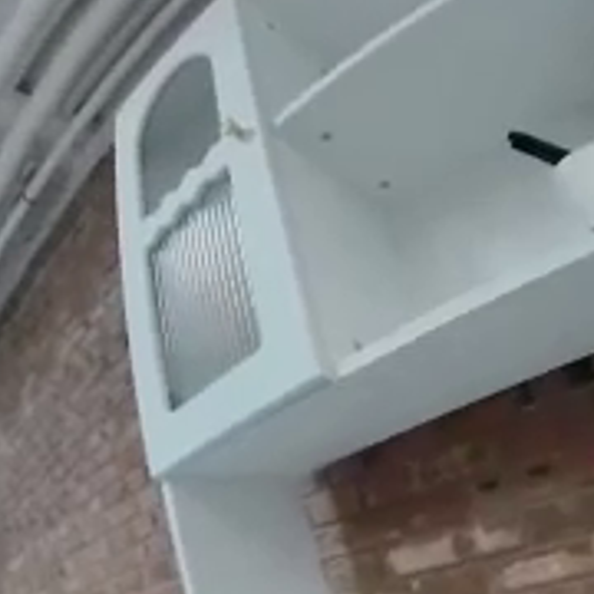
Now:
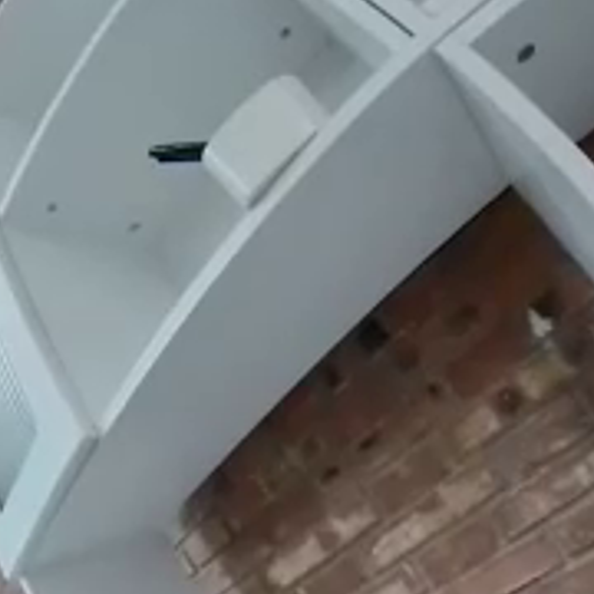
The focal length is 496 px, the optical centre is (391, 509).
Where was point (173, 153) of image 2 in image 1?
[529, 145]
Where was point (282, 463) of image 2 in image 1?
[443, 458]
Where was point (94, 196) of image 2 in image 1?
[367, 143]
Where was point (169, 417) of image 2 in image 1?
[395, 384]
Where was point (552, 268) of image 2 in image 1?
out of view
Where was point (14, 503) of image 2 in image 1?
[195, 408]
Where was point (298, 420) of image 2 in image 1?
[477, 424]
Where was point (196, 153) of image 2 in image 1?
[553, 156]
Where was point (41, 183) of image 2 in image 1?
[328, 111]
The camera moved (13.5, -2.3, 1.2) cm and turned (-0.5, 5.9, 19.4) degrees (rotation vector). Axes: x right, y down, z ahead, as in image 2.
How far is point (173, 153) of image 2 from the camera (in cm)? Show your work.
Match in image 1: (529, 145)
Lens distortion: too large to triangulate
Depth by eye ≈ 30.4 cm
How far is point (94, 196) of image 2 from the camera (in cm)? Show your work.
Match in image 1: (367, 143)
Lens distortion: too large to triangulate
Depth by eye ≈ 50.0 cm
